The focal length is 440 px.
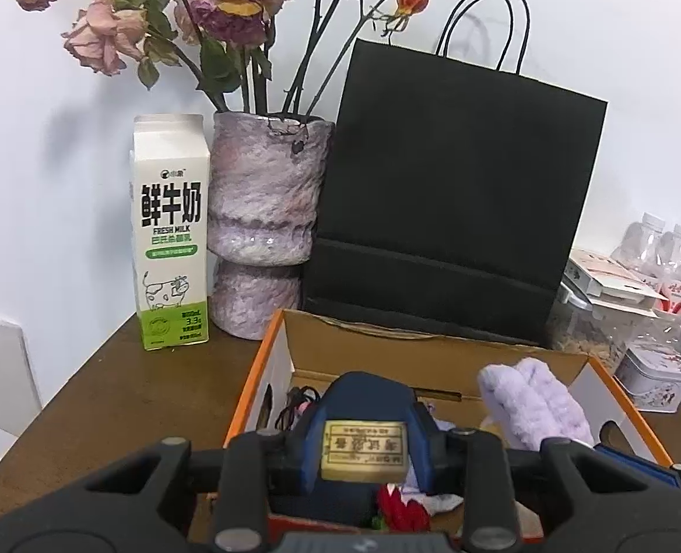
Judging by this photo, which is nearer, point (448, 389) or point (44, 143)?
point (448, 389)

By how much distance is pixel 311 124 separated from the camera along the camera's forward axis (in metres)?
0.393

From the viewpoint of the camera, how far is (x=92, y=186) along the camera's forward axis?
54.6 cm

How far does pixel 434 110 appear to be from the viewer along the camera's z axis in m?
0.379

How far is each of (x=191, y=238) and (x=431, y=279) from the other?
23.9cm

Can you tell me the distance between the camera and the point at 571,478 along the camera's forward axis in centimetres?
7.1

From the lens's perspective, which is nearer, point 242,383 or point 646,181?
point 242,383

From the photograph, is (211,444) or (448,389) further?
(448,389)

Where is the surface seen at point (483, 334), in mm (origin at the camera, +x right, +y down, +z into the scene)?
(149, 59, 435)

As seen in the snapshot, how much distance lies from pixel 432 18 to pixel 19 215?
2.223 feet

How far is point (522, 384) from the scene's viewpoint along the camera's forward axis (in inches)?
11.36

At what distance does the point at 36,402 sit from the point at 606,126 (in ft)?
3.598

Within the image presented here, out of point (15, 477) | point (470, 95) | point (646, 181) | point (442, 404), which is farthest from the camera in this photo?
point (646, 181)

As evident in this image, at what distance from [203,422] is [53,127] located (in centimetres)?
50.1

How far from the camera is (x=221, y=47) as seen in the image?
36.7cm

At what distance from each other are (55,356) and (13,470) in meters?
0.510

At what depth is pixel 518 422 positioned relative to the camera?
26.5 centimetres

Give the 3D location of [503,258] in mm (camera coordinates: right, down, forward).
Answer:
(160, -19, 410)

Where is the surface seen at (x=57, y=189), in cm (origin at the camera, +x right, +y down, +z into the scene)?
(-43.1, -13.9, 55.2)

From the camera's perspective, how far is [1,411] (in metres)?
0.745

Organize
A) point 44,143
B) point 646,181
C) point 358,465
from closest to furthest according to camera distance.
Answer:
point 358,465, point 646,181, point 44,143

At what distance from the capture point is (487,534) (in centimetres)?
5.7

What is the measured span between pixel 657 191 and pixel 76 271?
0.861 meters
